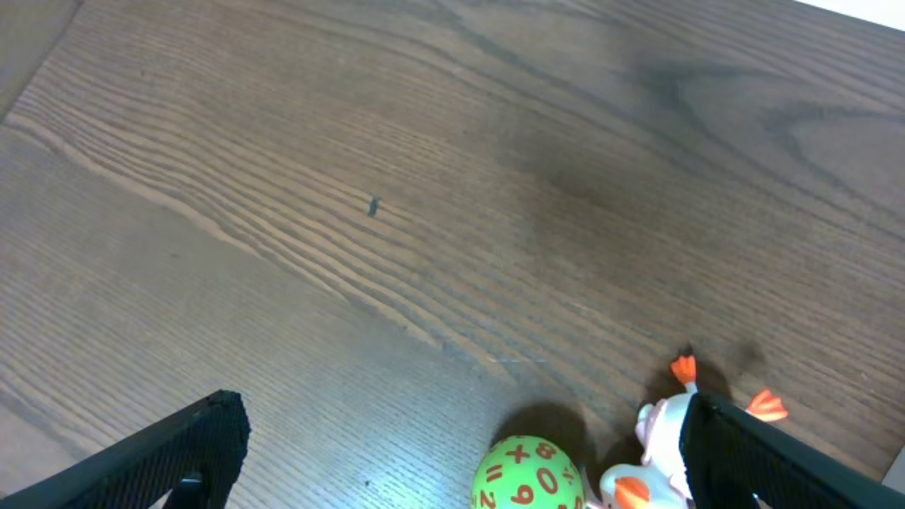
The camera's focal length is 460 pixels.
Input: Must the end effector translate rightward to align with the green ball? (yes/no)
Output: yes
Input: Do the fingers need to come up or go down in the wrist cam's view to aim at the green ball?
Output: down
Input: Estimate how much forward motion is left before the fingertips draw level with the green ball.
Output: roughly 4.0 in
